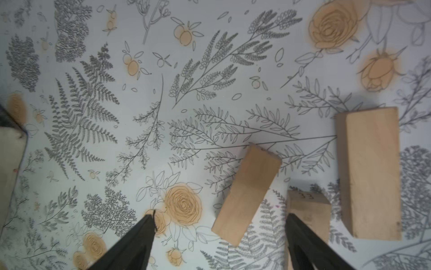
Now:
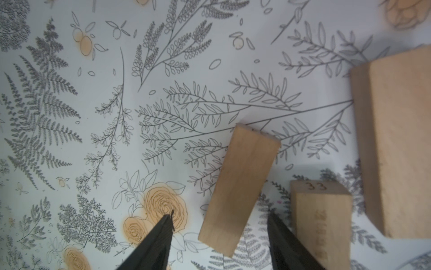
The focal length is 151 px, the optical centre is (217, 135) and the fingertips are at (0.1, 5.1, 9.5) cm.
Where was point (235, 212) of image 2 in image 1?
[243, 212]
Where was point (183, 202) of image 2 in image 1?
[199, 200]
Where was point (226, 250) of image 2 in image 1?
[233, 242]
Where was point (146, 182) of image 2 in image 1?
[169, 181]
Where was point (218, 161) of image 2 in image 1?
[232, 169]
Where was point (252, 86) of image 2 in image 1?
[263, 116]
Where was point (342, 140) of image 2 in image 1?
[327, 164]
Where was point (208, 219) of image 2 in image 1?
[221, 215]
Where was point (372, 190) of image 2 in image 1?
[346, 202]
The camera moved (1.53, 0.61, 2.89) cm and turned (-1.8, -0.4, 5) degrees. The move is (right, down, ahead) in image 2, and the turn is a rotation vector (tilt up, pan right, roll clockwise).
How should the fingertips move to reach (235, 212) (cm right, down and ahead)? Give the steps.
Same point in image 1: (243, 212)
Lens distortion: small
With the camera's turn undone = (243, 212) rotated by (1.8, 0.4, -5) degrees = (250, 204)
Shift in x = 250 − 235 = 15 px
Pixels from centre = 250 − 217 = 33 px
Depth = (focal length × move right − pixels from centre × move ahead) ÷ shift = (151 × 1.53 − 33 × 2.89) ÷ 15 = (231.03 − 95.37) ÷ 15 = 135.66 ÷ 15 = 9.0 cm
Right of the camera ≈ 1.1 cm
Down from the camera ≈ 4.3 cm
From the fingertips = (right, down, depth) − fingertips = (1.1, 4.3, 9.0) − (0.1, 5.1, 9.5) = (1.0, -0.8, -0.5) cm
Between the fingers? yes
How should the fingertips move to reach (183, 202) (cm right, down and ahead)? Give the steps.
Same point in image 1: (199, 200)
Lens distortion: small
With the camera's turn undone = (199, 200) rotated by (1.8, 0.4, -5) degrees = (206, 196)
Shift in x = 206 − 183 = 23 px
Pixels from centre = 206 − 217 = -11 px
Depth = (focal length × move right − pixels from centre × move ahead) ÷ shift = (151 × 1.53 − (-11) × 2.89) ÷ 23 = (231.03 − (-31.79)) ÷ 23 = 262.82 ÷ 23 = 11.4 cm
Right of the camera ≈ -2.6 cm
Down from the camera ≈ 4.7 cm
From the fingertips = (right, down, depth) − fingertips = (-2.6, 4.7, 11.4) − (0.1, 5.1, 9.5) = (-2.7, -0.4, 1.9) cm
Between the fingers? no
